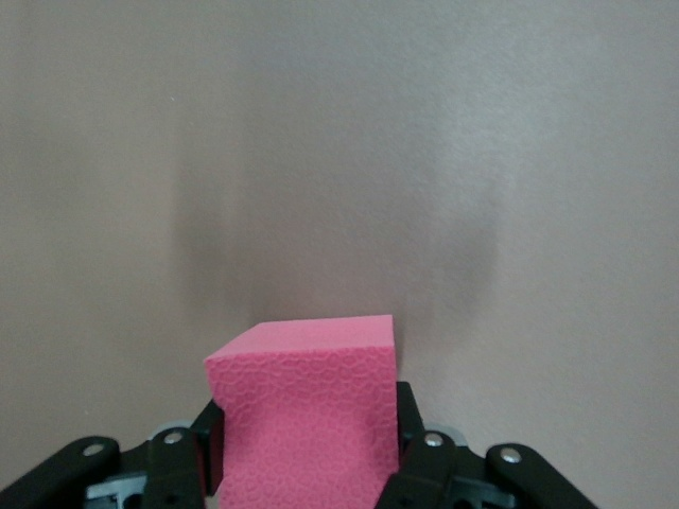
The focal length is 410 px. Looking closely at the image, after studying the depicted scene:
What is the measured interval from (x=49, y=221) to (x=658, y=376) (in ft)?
0.94

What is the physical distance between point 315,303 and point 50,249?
138mm

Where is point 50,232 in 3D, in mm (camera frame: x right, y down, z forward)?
(-147, -13, 205)

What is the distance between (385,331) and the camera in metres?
0.15

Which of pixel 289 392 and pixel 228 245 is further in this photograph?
pixel 228 245

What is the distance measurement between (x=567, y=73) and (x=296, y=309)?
6.08 inches

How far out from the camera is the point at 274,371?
13.0 cm

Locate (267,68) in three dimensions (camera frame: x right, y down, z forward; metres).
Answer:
(-0.035, -0.088, 0.190)

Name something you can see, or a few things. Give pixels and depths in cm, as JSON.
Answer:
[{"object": "red block", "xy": [309, 407], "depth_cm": 13.0}]

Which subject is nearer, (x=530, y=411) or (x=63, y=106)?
(x=530, y=411)

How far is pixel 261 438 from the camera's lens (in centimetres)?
13.2

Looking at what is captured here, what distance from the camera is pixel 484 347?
17.7cm

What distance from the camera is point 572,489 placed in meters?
0.09

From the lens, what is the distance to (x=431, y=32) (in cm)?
17.9

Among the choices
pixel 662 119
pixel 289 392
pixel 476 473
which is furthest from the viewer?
pixel 662 119

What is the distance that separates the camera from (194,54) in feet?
0.64

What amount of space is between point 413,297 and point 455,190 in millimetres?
50

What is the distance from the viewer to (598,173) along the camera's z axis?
17.1 cm
